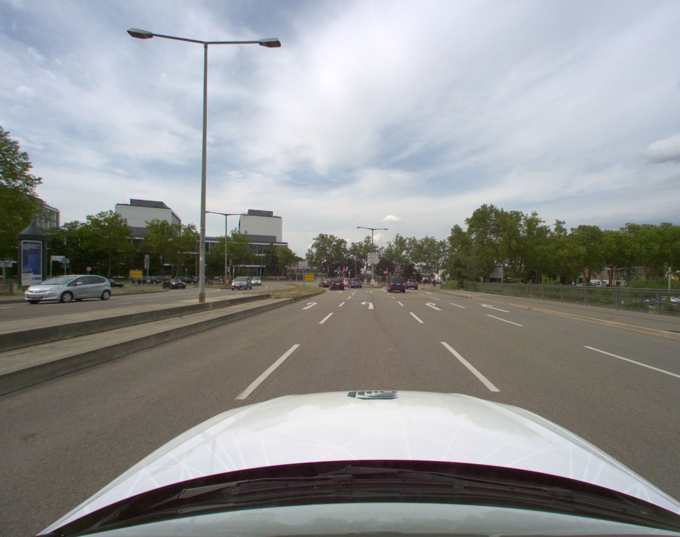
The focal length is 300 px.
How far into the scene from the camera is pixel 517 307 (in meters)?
15.6

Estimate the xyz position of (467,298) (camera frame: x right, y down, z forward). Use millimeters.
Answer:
(9900, 2304, 22525)

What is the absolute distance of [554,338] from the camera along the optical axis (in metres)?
7.21

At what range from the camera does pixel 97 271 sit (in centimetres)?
6759

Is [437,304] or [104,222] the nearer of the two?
[437,304]

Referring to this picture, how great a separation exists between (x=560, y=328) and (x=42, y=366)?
11.7 meters

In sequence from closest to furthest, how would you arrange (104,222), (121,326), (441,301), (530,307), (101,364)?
(101,364), (121,326), (530,307), (441,301), (104,222)

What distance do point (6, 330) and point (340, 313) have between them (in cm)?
876

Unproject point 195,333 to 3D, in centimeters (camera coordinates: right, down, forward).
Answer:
(-385, 174, 861)

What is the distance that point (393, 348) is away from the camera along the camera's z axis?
245 inches

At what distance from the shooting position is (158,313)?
9520 millimetres

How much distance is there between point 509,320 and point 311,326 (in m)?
7.20

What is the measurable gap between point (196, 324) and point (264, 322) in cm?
203

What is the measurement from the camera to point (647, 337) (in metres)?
7.29

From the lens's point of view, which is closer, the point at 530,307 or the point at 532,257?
the point at 530,307

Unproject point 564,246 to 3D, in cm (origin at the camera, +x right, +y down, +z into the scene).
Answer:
(5919, -562, 7451)

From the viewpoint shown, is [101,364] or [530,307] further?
[530,307]

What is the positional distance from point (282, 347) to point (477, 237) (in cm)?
7579

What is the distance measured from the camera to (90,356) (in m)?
5.64

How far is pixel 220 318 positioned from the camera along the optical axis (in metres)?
10.2

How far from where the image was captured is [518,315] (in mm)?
11788

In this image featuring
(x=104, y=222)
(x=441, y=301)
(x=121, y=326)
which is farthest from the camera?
(x=104, y=222)

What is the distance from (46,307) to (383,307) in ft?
49.0
